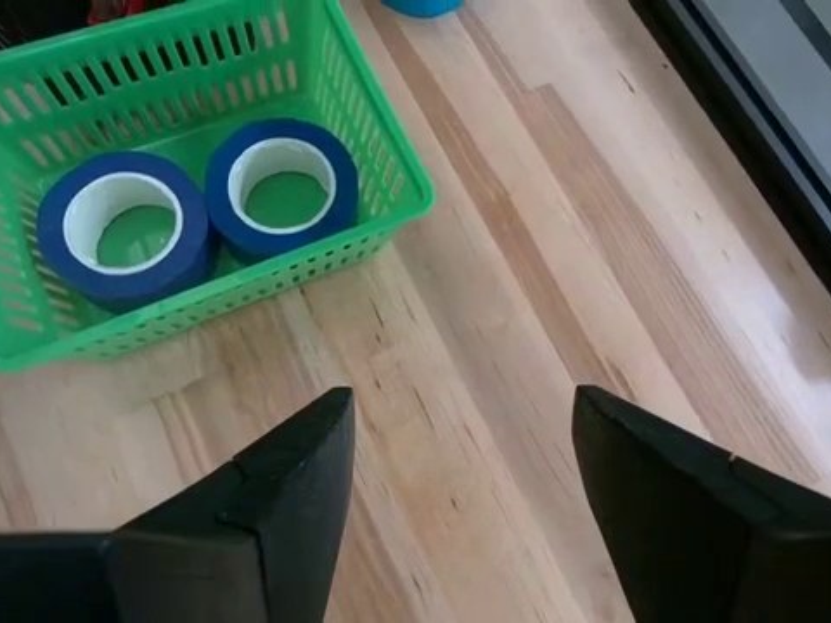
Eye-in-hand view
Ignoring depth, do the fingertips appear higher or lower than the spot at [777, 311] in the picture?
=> In the picture, the fingertips appear lower than the spot at [777, 311].
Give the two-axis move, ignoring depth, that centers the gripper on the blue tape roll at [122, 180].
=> About 5.0 in left and 1.1 in up.
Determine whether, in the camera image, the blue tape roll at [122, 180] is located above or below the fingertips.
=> In the camera image, the blue tape roll at [122, 180] is above the fingertips.
